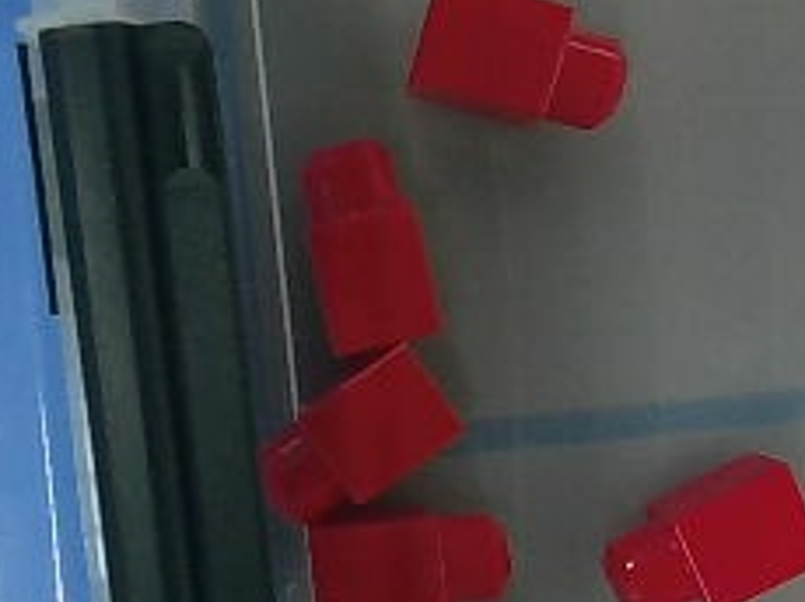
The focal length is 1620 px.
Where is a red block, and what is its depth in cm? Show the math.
Pixel: (726, 537)
Endpoints: (617, 592), (802, 500)
Span in the image = sqrt((802 - 617)**2 + (592 - 500)**2) = 207 px
Real span ~ 5.8 cm
Distance = focal length * real span / span in the image = 1620 * 5.8 / 207 = 45.4 cm
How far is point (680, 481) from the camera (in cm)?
49.5
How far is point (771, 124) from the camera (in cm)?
48.4
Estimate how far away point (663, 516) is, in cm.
47.5
